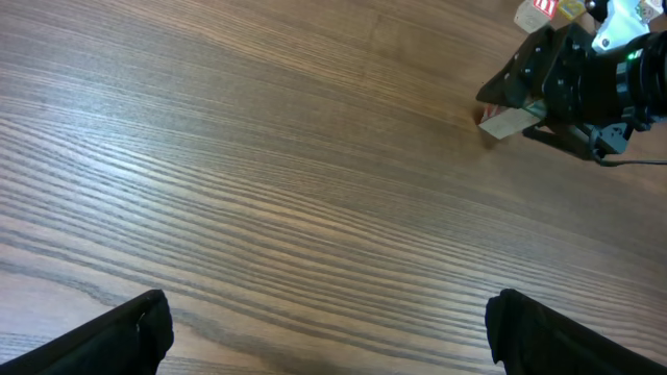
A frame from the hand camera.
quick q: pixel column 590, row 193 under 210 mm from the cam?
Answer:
No
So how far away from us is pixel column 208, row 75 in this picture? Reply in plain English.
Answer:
Pixel column 208, row 75 sits about 312 mm away.
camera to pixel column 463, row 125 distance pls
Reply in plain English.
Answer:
Pixel column 463, row 125 sits about 370 mm away.
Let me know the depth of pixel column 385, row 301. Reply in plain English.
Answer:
310 mm from the camera.
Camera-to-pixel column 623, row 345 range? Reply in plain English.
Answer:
That's 365 mm.
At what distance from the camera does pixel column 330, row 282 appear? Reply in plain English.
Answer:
It's 301 mm away.
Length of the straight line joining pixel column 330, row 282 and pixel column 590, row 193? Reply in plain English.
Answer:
329 mm or so.
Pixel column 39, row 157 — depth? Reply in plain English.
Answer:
The camera is 265 mm from pixel column 39, row 157.
